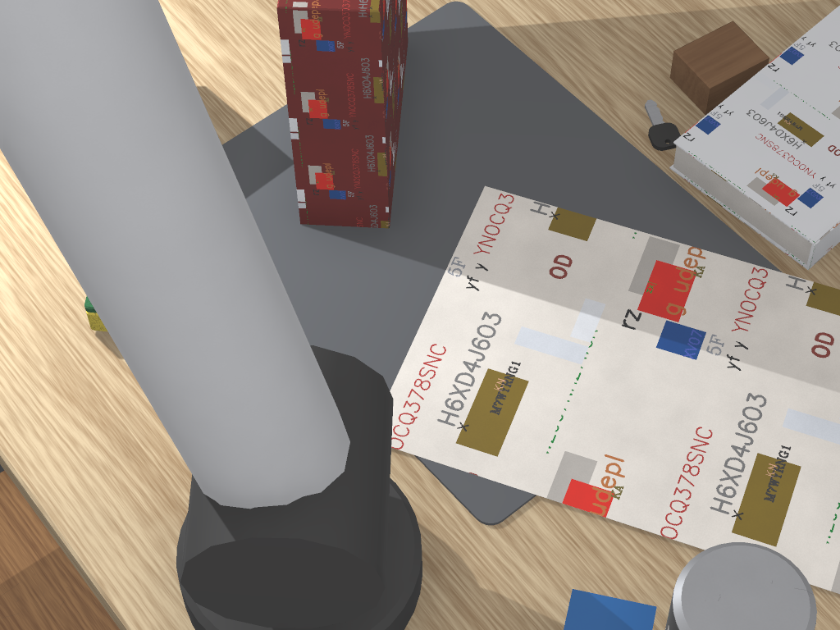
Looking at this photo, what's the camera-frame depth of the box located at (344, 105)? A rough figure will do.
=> 1.2 m
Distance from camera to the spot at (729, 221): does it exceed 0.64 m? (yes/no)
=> yes
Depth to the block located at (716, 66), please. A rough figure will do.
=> 1.3 m
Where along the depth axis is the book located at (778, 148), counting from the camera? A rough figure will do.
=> 1.3 m
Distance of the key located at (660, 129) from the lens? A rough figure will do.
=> 1.3 m
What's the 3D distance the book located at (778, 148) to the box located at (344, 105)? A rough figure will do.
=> 0.3 m
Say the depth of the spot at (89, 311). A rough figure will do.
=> 1.2 m
